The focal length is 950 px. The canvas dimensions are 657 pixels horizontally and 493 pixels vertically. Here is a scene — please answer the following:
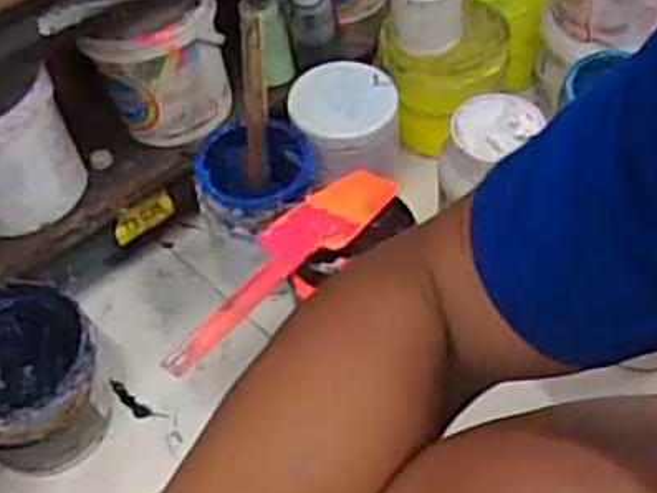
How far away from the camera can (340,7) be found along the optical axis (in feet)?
3.25

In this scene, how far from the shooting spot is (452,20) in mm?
883

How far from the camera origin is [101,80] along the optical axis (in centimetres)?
85.1

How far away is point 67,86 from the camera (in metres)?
0.85

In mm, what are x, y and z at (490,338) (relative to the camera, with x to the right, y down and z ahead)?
(60, 34, 346)

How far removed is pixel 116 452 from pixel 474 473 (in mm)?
587

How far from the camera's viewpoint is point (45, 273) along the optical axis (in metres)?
0.85

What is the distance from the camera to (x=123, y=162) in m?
0.92

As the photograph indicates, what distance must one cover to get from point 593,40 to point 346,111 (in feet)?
0.84

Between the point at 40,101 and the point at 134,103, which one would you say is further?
the point at 134,103

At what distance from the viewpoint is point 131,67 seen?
33.15 inches

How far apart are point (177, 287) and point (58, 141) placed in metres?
0.18

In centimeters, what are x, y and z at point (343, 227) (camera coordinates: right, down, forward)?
(1.2, -1.5, 75.7)

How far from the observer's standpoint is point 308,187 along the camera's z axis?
32.48 inches

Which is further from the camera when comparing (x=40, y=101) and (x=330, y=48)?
(x=330, y=48)

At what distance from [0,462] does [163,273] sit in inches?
9.07

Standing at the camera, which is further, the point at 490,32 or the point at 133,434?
the point at 490,32

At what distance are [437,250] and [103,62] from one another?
54.5 centimetres

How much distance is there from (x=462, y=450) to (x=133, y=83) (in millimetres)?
621

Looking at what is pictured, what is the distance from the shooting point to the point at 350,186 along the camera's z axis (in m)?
0.78

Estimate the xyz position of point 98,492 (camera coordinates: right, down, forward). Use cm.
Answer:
(-19.3, 20.7, 80.9)
